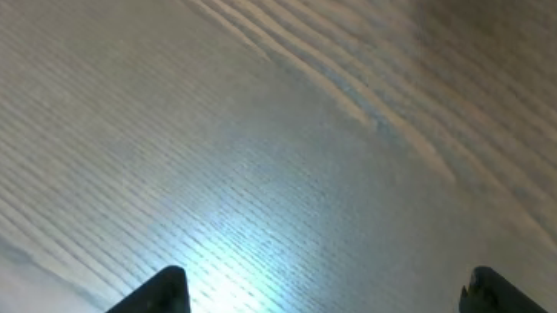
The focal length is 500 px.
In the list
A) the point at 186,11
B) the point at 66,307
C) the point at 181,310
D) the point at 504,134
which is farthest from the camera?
the point at 66,307

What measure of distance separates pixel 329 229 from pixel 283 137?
6.4 centimetres

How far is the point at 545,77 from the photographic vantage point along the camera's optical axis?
288 millimetres

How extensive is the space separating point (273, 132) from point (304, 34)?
6.4 cm

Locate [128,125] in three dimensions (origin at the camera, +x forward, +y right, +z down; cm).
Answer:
(32.7, -9.5, -2.1)

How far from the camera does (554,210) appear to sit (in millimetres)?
291

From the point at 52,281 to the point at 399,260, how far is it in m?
0.222

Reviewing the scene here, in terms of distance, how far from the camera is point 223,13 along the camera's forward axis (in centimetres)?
31.4

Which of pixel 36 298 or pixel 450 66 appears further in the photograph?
pixel 36 298

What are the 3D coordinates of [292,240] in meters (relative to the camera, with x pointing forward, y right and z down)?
(0.315, 0.009, 0.051)

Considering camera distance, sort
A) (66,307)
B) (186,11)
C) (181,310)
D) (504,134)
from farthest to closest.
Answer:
(66,307) > (186,11) > (504,134) > (181,310)

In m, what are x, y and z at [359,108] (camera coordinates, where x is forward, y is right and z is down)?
(0.305, 0.051, -0.030)

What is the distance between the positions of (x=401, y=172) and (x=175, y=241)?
0.485 ft

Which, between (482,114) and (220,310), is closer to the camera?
(482,114)

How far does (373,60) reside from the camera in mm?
302

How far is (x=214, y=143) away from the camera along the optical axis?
0.319 meters

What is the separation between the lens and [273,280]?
318 millimetres

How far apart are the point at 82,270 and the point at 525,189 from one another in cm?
28.3

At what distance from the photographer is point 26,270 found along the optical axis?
0.341 metres

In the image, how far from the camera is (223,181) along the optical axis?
1.048 ft

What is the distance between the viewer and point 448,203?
300 mm

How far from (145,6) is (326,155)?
150 mm

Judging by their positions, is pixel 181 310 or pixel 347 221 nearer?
pixel 181 310
